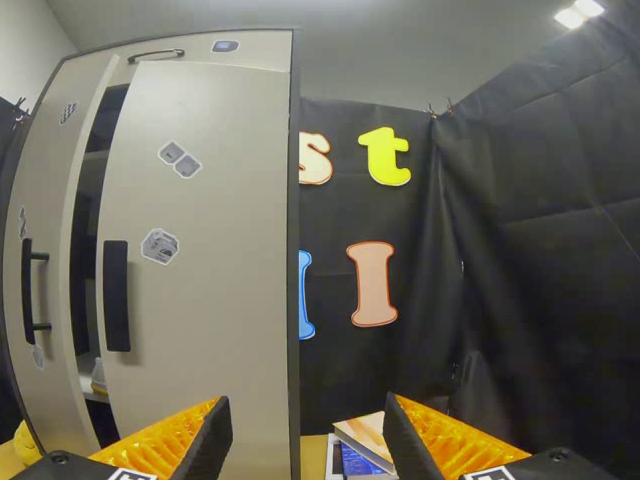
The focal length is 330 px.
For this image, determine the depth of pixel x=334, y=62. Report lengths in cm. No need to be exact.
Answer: around 128 centimetres
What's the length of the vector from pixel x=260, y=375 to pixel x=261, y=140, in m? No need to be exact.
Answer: around 0.37 metres
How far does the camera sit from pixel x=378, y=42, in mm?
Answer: around 1368 millimetres
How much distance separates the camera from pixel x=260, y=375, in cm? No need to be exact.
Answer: around 38 centimetres
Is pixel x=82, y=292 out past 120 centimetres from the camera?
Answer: no
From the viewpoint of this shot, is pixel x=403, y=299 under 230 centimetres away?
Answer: yes
